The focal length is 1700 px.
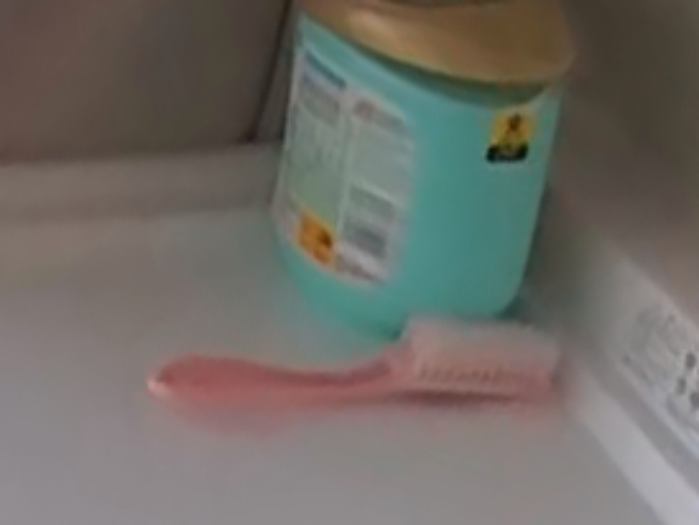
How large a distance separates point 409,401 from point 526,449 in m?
0.06

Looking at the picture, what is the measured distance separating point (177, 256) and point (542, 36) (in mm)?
258

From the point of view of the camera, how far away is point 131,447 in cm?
81.7

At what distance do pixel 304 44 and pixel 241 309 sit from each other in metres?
0.19

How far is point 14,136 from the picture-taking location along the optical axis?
1.00 meters

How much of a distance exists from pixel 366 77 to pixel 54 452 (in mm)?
243

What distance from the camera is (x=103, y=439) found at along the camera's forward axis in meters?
0.83

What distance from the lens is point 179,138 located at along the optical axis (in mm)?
1044

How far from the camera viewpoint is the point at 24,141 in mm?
1002

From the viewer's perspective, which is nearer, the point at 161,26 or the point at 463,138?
the point at 463,138

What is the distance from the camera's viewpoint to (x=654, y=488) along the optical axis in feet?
2.63

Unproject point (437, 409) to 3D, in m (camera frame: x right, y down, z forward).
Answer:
(0.041, 0.069, 0.801)

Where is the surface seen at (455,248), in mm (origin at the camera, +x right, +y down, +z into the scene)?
(50, -7, 806)

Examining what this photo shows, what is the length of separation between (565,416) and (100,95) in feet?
1.18

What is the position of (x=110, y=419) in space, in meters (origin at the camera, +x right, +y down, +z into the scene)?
(-0.115, 0.076, 0.818)

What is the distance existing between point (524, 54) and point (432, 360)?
0.15 meters

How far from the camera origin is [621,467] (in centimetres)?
79.9

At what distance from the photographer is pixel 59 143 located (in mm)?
1011

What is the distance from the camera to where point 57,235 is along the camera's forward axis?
3.100 ft

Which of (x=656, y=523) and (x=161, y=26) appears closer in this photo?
(x=656, y=523)

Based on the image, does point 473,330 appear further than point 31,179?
No
